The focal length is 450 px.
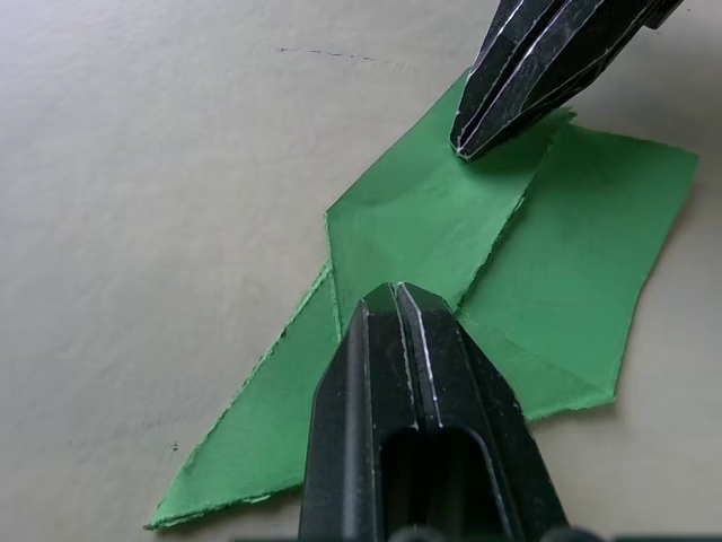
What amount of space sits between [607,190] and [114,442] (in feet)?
0.445

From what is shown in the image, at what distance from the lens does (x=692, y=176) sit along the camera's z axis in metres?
0.129

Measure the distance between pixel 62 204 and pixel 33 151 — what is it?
2.1 centimetres

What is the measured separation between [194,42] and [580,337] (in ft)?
0.475

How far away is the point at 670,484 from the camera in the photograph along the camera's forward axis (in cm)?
9.0

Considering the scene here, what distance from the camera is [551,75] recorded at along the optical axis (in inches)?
4.37

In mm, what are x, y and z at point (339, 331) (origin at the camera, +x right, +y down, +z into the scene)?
(-5, 14, 102)

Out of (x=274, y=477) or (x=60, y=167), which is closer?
(x=274, y=477)

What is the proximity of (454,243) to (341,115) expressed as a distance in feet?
0.177

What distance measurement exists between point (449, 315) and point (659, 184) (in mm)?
92

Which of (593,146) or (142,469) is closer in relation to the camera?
(142,469)

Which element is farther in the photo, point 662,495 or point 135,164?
point 135,164

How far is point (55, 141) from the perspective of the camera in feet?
0.400

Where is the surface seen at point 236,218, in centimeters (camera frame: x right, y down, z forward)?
(-3.2, -1.3, 11.4)

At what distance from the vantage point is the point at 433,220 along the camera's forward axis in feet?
0.378

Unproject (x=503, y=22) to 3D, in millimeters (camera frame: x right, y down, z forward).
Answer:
(39, -67, 120)

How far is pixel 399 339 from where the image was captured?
0.071 meters

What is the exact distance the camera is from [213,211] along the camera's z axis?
0.115 metres

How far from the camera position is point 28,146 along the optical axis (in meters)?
0.121

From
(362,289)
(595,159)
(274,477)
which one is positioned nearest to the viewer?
(274,477)

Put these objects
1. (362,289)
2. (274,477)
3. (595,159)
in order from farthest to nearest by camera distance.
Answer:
1. (595,159)
2. (362,289)
3. (274,477)

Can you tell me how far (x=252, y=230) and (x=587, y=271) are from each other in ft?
0.280

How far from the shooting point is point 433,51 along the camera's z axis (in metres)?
0.150
